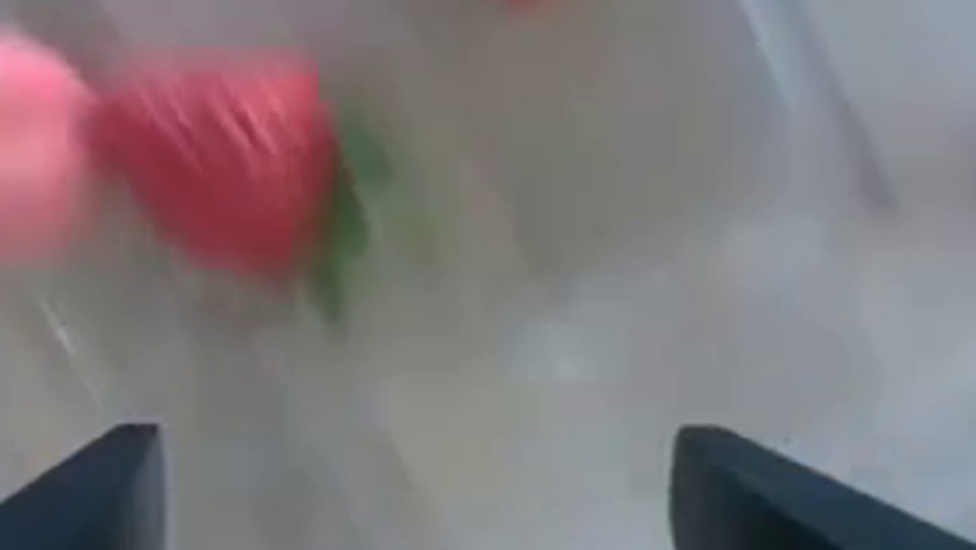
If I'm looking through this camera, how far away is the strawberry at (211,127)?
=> In camera coordinates, the strawberry at (211,127) has a depth of 6.7 in.
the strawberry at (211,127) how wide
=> The span of the strawberry at (211,127) from edge to edge is 1.5 in.
